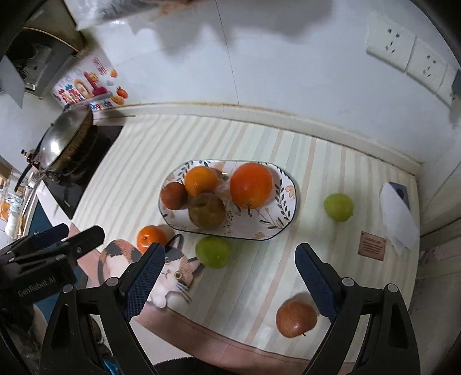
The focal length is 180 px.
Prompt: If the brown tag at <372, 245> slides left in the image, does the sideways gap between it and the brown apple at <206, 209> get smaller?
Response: Yes.

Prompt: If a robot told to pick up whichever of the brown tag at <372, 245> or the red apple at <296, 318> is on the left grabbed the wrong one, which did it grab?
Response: The brown tag.

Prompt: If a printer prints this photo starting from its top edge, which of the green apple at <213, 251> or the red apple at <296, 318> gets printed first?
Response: The green apple.

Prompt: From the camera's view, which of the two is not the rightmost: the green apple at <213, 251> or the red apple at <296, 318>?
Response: The green apple.

